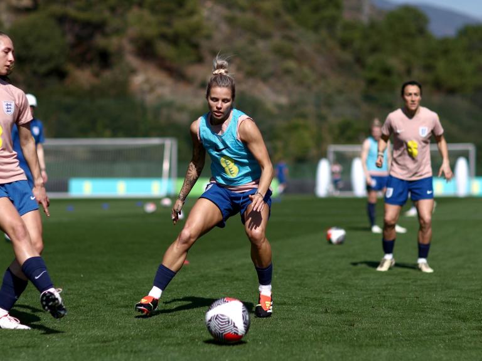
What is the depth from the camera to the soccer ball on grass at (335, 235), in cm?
1387.5
